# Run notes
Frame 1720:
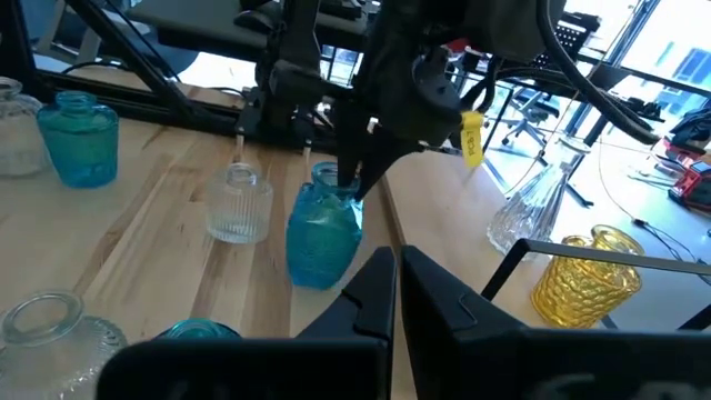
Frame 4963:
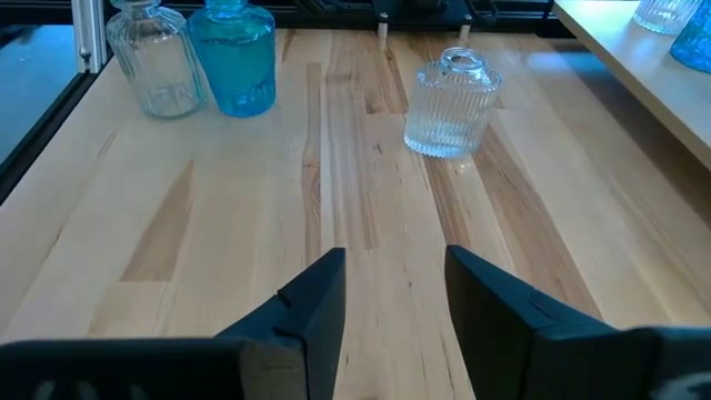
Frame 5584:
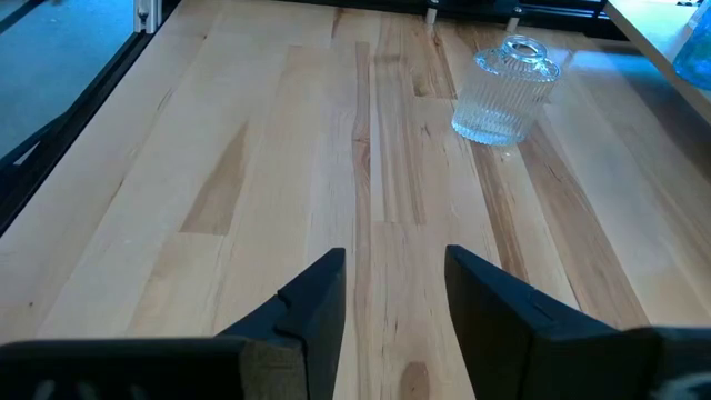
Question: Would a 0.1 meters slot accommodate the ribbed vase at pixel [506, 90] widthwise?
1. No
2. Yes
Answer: 2

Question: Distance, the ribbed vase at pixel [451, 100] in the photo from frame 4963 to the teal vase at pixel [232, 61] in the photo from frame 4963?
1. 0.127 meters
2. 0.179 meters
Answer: 2

